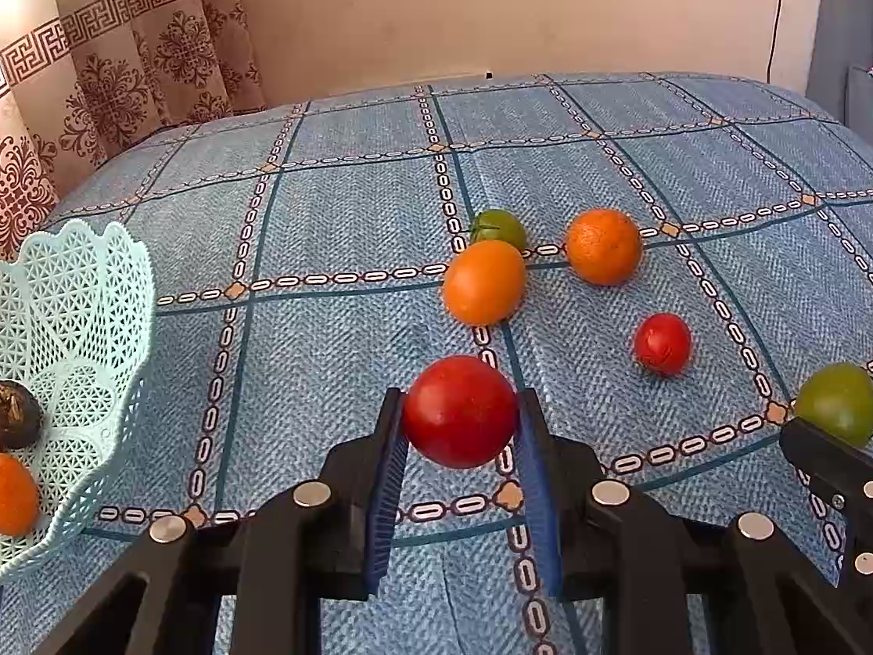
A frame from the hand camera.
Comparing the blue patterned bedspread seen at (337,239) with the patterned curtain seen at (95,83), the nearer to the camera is the blue patterned bedspread.
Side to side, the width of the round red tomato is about 1.1 inches.
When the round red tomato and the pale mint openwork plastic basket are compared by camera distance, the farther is the pale mint openwork plastic basket.
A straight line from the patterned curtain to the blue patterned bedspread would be 20.6 inches long.
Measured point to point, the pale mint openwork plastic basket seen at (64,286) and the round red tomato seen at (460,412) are 10.3 inches apart.
